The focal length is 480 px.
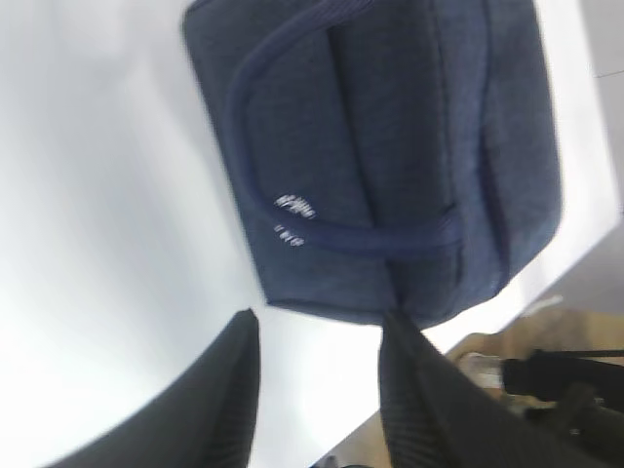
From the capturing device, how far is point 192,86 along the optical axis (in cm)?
33.7

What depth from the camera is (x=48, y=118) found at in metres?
0.285

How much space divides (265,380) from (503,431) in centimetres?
32.7

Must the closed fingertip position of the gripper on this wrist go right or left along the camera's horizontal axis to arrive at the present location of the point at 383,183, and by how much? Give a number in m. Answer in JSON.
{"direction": "right", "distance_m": 0.036}

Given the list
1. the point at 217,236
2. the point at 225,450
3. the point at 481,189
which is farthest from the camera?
the point at 217,236

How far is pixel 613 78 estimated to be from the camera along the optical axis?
748 mm

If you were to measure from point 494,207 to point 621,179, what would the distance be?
658mm

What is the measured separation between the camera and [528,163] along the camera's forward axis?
11.45 inches

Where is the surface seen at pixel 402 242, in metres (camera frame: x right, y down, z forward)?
(0.046, 0.013, 0.247)

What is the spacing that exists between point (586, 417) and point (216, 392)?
68.3cm

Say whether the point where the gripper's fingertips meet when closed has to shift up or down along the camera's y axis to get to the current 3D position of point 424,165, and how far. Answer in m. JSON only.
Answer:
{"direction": "up", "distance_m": 0.062}

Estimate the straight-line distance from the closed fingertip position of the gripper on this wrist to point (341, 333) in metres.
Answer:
0.311

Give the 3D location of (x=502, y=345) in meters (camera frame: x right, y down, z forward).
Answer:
(0.717, 0.481, 1.820)

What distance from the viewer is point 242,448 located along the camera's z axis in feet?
0.316

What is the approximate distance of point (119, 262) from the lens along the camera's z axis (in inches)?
12.18

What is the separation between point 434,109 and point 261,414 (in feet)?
0.876

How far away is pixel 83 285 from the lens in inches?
11.72

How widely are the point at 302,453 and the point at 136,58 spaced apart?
0.327 meters

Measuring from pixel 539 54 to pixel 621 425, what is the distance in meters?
0.520

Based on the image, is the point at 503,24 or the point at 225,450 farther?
the point at 503,24

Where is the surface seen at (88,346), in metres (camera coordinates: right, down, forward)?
(-0.139, 0.080, 0.300)

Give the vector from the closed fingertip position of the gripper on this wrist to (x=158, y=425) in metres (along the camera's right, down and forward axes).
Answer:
(-0.025, -0.005, -0.049)

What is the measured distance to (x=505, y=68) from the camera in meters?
0.279

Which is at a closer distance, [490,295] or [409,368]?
[409,368]

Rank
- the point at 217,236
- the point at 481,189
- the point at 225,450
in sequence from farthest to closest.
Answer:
the point at 217,236 → the point at 481,189 → the point at 225,450

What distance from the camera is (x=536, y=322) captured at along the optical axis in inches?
77.04
